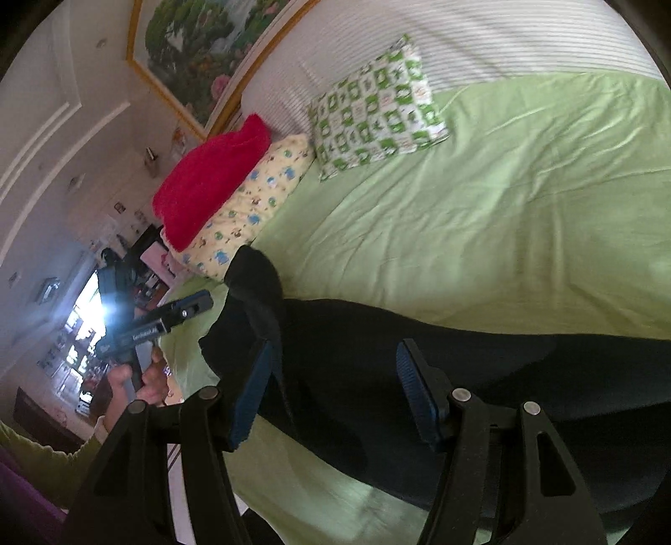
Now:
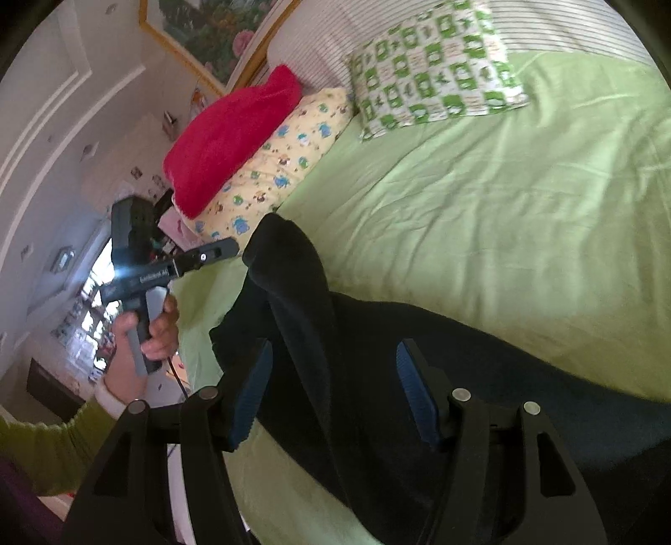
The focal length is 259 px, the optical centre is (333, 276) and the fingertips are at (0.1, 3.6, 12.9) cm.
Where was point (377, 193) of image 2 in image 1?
[326, 225]
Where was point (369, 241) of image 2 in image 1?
[316, 263]
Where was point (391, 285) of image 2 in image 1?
[329, 291]
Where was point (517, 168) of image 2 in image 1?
[427, 195]
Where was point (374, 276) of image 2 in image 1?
[318, 287]
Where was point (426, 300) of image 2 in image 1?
[350, 296]
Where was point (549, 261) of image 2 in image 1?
[436, 260]
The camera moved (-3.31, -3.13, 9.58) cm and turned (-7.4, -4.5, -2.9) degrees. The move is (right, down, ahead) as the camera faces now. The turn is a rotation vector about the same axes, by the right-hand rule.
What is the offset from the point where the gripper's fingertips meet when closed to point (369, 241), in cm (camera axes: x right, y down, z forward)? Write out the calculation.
In image 1: (316, 263)
Lens distortion: small
Corrected for the turn = (316, 263) rotated by (7.4, 4.5, 2.9) degrees = (338, 229)
Parallax in x = 338 − 369 = -31 px
Pixels from centre = 338 − 333 = 5 px
Depth = (focal length × move right − pixels from centre × move ahead) / parallax = (259 × (-3.31) − 5 × 9.58) / (-31) = (-857.29 − 47.9) / (-31) = -905.19 / (-31) = 29.2 cm
Right of the camera = (x − centre x) × depth / focal length = (369 − 333) × 29.2 / 259 = 4.1 cm
Down from the camera = (y − centre y) × depth / focal length = (241 − 276) × 29.2 / 259 = -3.9 cm
Offset = (right, down, depth) − fingertips = (4.1, -3.9, 29.2) − (0.1, 3.6, 12.9) = (4.0, -7.5, 16.3) cm
Between the fingers? no
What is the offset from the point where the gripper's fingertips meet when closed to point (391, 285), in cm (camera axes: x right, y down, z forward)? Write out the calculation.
In image 1: (329, 291)
Lens distortion: small
Corrected for the turn = (329, 291) rotated by (7.4, 4.5, 2.9) degrees = (349, 258)
Parallax in x = 349 − 391 = -42 px
Pixels from centre = 349 − 333 = 16 px
Depth = (focal length × move right − pixels from centre × move ahead) / parallax = (259 × (-3.31) − 16 × 9.58) / (-42) = (-857.29 − 153.28) / (-42) = -1010.57 / (-42) = 24.1 cm
Right of the camera = (x − centre x) × depth / focal length = (391 − 333) × 24.1 / 259 = 5.4 cm
Down from the camera = (y − centre y) × depth / focal length = (285 − 276) × 24.1 / 259 = 0.8 cm
Offset = (right, down, depth) − fingertips = (5.4, 0.8, 24.1) − (0.1, 3.6, 12.9) = (5.3, -2.8, 11.2) cm
Between the fingers? no
